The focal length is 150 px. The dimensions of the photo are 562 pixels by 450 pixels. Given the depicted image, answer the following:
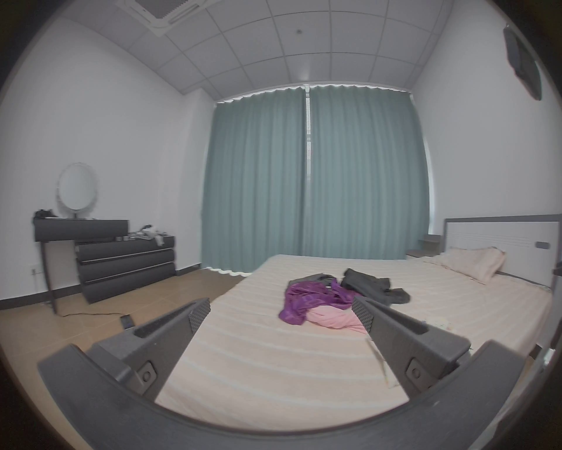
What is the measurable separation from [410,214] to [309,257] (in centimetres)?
147.2

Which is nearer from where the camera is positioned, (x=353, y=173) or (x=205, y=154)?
(x=353, y=173)

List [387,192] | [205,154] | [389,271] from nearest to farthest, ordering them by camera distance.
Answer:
[389,271] < [387,192] < [205,154]

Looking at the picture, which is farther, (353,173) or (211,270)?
(211,270)

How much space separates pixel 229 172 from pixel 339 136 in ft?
5.287

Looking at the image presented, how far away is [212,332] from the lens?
0.393 meters

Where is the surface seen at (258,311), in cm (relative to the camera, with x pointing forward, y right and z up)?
(54.8, -8.4, -34.2)

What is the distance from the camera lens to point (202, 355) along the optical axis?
0.291m

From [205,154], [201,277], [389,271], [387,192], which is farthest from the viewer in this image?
[205,154]

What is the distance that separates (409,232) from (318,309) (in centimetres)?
195.8

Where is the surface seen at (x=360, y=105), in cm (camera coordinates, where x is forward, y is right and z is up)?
(166.3, 115.8, 170.7)

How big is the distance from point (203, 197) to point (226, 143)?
2.988 ft

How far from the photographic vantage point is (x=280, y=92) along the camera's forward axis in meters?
1.916

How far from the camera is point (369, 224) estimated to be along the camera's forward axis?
1694 mm

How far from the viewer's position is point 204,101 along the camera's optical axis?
190.6 centimetres

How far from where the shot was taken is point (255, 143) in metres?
2.004

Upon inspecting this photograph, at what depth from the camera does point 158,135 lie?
63.19 inches

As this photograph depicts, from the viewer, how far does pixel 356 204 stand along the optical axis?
172.9 centimetres

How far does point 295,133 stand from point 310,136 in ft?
0.711

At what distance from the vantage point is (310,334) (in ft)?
1.355

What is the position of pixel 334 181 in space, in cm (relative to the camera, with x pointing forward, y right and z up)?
(178.0, 67.4, 53.5)

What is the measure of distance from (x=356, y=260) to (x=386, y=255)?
0.629 meters

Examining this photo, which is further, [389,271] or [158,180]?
[158,180]
